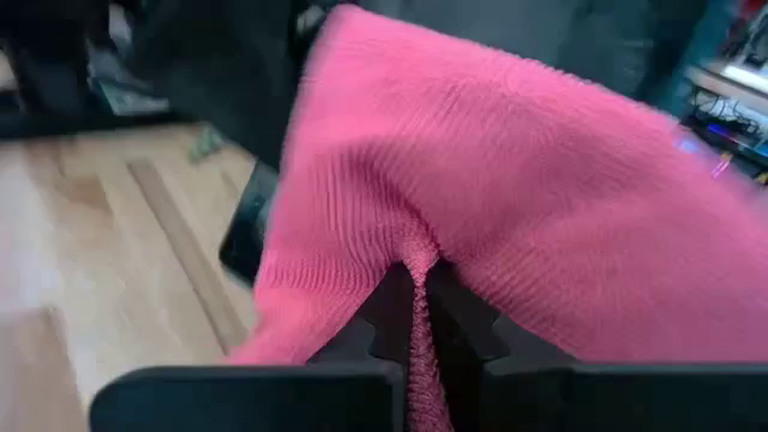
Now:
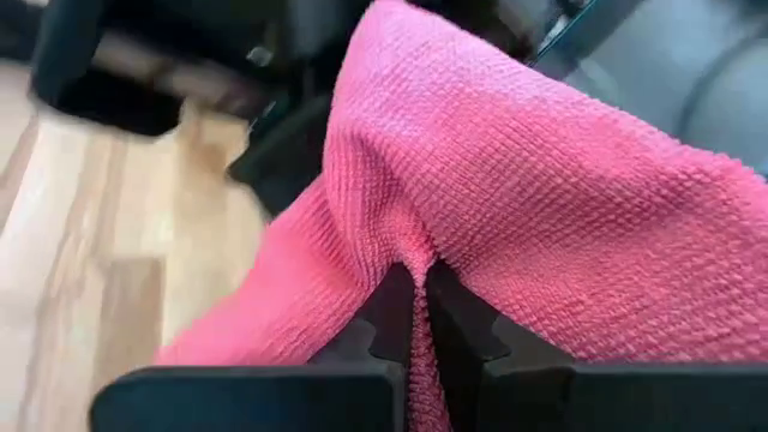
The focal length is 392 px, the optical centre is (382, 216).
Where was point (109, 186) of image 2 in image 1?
out of view
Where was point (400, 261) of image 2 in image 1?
moved
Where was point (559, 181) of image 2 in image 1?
moved
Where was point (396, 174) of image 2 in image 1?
moved
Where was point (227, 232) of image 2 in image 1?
[127, 254]
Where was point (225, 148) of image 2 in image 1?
[98, 176]
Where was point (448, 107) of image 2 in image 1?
moved
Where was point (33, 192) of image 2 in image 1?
out of view
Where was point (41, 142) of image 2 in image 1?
out of view
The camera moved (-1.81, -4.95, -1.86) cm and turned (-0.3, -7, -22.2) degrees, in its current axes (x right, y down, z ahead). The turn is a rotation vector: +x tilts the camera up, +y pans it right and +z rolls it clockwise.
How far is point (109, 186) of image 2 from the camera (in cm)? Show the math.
In image 1: out of view, so can't triangulate
Depth ≈ 28.9 cm
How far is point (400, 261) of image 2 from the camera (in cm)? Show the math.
In image 1: it moved, so can't triangulate
Depth ≈ 9.7 cm
